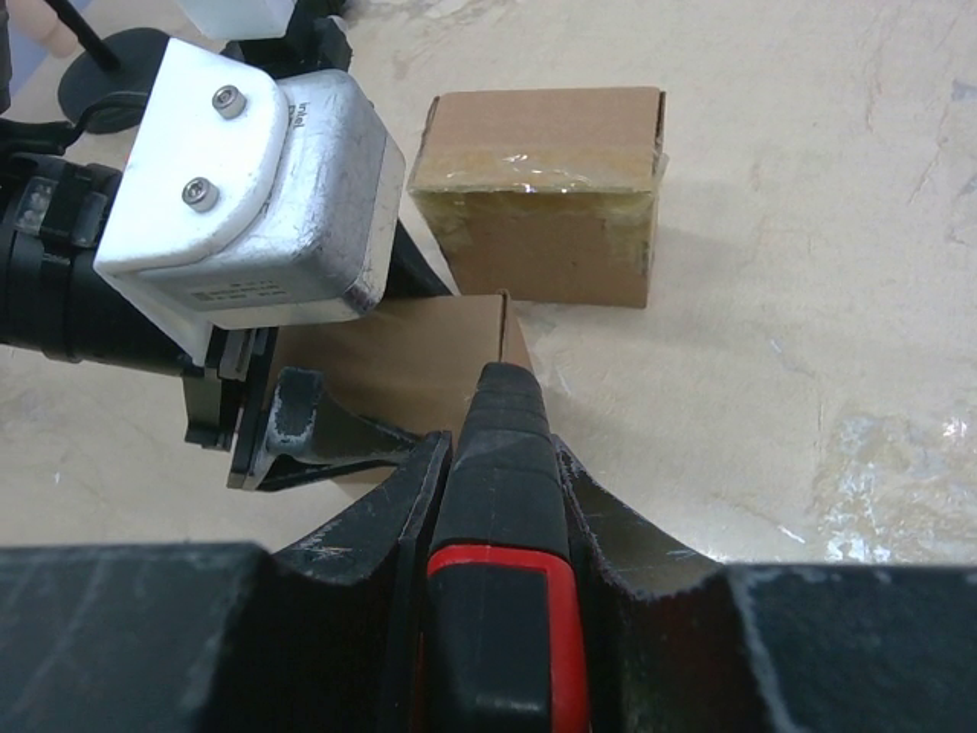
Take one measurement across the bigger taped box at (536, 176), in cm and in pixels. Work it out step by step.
Real size ≈ 11.2 cm
Opposite edges: (529, 299), (542, 90)
Size in the image = √((542 − 529)² + (299 − 90)²) = 209 px
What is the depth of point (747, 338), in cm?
32.3
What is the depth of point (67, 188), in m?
0.157
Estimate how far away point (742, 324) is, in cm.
32.7
